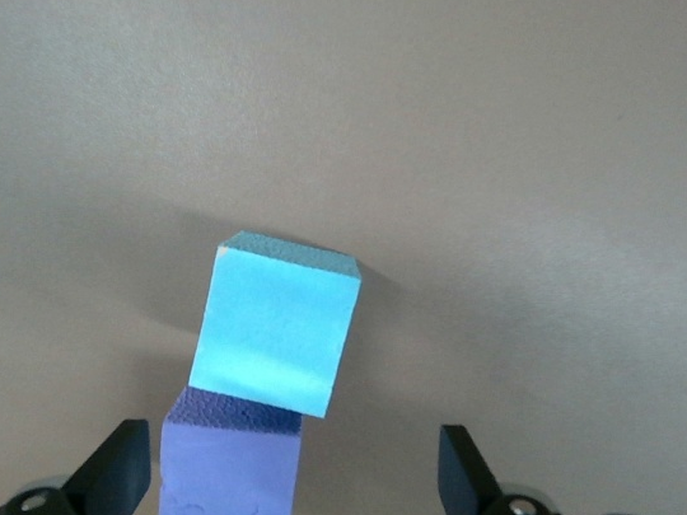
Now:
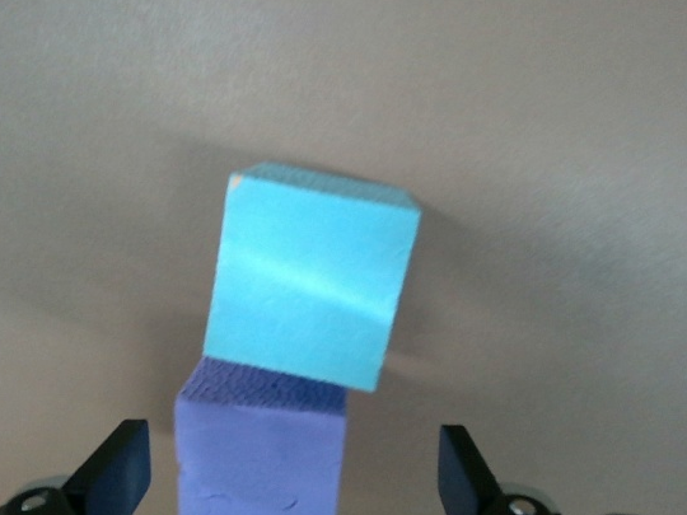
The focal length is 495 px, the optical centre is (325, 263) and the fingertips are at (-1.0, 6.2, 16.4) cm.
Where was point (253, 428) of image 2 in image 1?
[225, 447]
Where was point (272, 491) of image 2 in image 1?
[238, 501]
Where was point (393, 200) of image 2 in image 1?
[342, 268]
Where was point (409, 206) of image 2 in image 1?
[353, 274]
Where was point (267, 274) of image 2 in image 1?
[243, 323]
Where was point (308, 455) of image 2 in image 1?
[269, 470]
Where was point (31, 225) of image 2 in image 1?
[40, 273]
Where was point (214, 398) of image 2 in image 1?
[194, 422]
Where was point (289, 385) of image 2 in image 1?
[256, 412]
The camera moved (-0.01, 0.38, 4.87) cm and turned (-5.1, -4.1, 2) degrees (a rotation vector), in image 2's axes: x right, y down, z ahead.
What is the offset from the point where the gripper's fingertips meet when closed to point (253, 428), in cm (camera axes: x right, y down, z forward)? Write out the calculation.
Same point in image 1: (225, 447)
Lens distortion: small
Without the rotation = (225, 447) rotated by (5.1, 4.1, -2) degrees = (269, 399)
Shift in y = 399 − 428 = -29 px
Pixels from centre = 399 − 263 = 136 px
Depth = (focal length × move down − pixels from centre × move ahead) ÷ shift = (495 × 0.38 − 136 × 4.87) ÷ (-29) = (188.1 − 662.32) ÷ (-29) = -474.22 ÷ (-29) = 16.4 cm
Right of the camera = (x − centre x) × depth ÷ focal length = (253 − 325) × 16.4 ÷ 495 = -2.4 cm
Down from the camera = (y − centre y) × depth ÷ focal length = (428 − 263) × 16.4 ÷ 495 = 5.5 cm
Offset = (right, down, depth) − fingertips = (-2.4, 5.5, 16.4) − (-1.0, 6.2, 16.4) = (-1.4, -0.7, 0.0) cm
Between the fingers? yes
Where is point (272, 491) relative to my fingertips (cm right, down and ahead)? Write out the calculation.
Same point in image 1: (238, 501)
Lens distortion: small
Without the rotation = (238, 501) rotated by (5.1, 4.1, -2) degrees = (284, 449)
Shift in y = 449 − 491 = -42 px
Pixels from centre = 449 − 263 = 186 px
Depth = (focal length × move down − pixels from centre × move ahead) ÷ shift = (495 × 0.38 − 186 × 4.87) ÷ (-42) = (188.1 − 905.82) ÷ (-42) = -717.72 ÷ (-42) = 17.1 cm
Right of the camera = (x − centre x) × depth ÷ focal length = (272 − 325) × 17.1 ÷ 495 = -1.8 cm
Down from the camera = (y − centre y) × depth ÷ focal length = (491 − 263) × 17.1 ÷ 495 = 7.9 cm
Offset = (right, down, depth) − fingertips = (-1.8, 7.9, 17.1) − (-1.0, 6.2, 16.4) = (-0.8, 1.7, 0.7) cm
Between the fingers? maybe
